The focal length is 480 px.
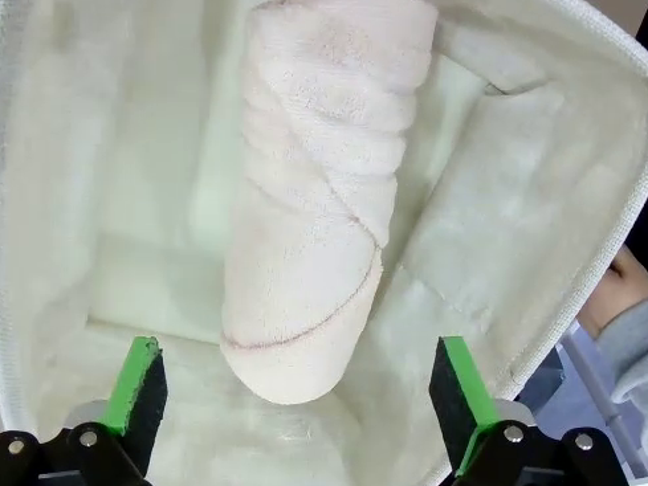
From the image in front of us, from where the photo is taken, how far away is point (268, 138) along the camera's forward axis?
0.583ft

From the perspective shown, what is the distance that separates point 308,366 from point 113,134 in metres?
0.15

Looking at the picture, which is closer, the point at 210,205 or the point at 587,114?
the point at 587,114

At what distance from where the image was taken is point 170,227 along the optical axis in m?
0.27

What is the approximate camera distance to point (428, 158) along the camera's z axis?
257mm

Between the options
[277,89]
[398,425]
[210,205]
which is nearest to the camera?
[277,89]

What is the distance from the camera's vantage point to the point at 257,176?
18.9cm

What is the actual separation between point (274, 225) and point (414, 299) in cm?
11.9

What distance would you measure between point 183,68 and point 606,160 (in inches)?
7.77

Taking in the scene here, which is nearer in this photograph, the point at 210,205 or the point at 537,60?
the point at 537,60

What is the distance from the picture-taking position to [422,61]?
0.565ft

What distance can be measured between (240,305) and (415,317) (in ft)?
0.36

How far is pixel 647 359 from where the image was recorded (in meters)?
0.35

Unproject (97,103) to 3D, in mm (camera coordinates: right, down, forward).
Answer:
(-100, -61, 191)

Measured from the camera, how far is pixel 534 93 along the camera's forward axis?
0.703ft

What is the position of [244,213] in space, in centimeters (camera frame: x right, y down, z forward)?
(-3.4, -1.2, 20.4)

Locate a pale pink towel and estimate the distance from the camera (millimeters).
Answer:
(318, 171), 182 millimeters

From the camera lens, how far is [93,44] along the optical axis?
162mm
